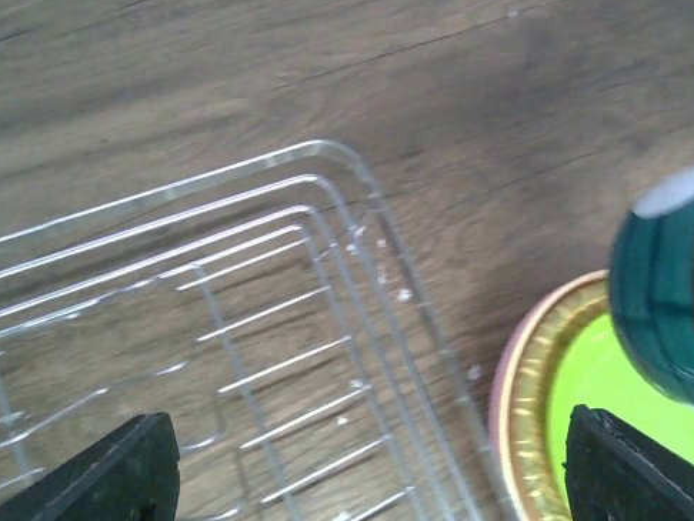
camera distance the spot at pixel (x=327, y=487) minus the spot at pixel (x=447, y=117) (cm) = -6.5
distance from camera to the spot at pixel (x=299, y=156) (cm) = 36.3
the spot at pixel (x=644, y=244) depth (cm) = 22.5
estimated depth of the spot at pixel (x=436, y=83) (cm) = 39.4
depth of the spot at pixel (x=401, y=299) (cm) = 35.7
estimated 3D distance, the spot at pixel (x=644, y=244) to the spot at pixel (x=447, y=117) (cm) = 19.8
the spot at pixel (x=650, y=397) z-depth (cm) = 34.5
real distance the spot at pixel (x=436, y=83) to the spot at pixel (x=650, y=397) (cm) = 25.3
